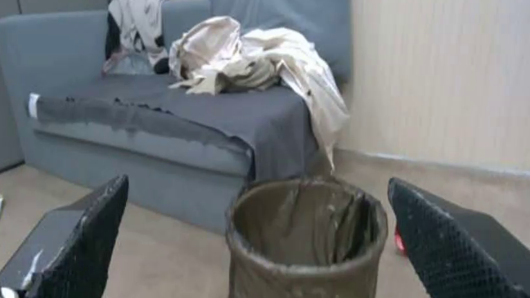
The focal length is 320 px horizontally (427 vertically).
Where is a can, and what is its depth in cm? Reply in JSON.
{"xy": [305, 280], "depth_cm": 39.6}
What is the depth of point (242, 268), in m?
0.458
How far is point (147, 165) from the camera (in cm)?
108.8
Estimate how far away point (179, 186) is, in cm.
102.6
